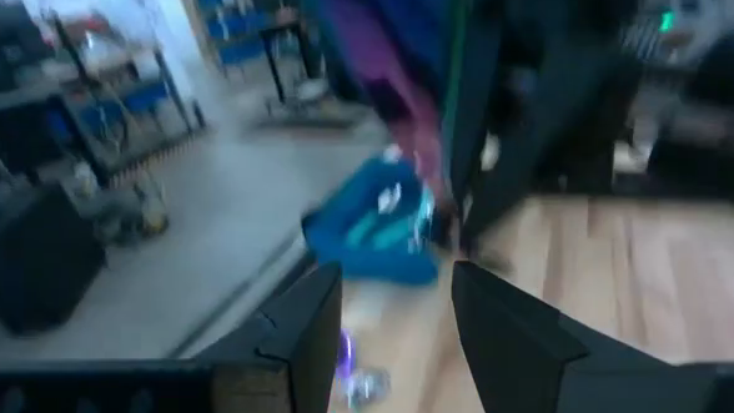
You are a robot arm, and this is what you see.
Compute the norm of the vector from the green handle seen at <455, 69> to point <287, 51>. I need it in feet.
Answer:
17.2
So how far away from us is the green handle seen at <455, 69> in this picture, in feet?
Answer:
0.5
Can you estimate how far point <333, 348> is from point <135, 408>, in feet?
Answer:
0.2
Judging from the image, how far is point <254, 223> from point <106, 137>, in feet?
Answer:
5.9
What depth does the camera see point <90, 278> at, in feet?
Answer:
7.7
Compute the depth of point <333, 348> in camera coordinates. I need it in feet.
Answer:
0.3
